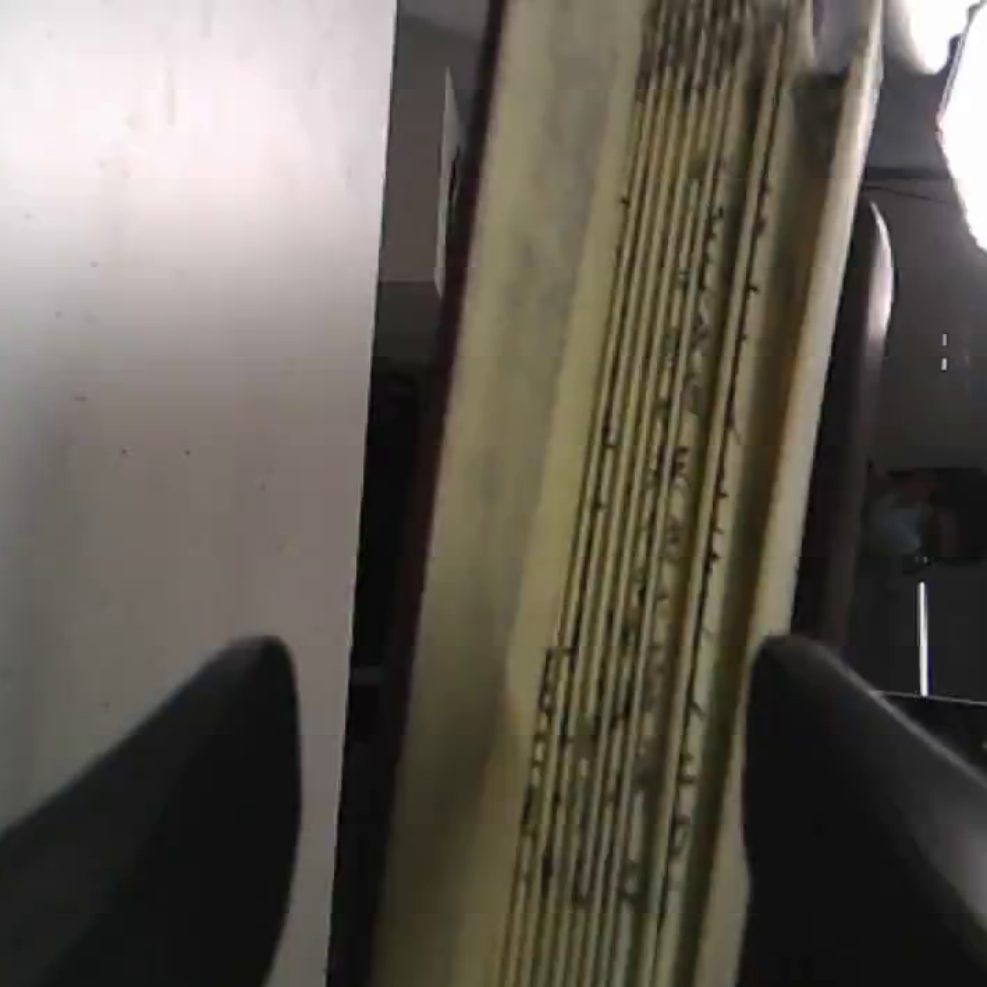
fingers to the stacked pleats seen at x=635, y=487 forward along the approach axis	0.043 m
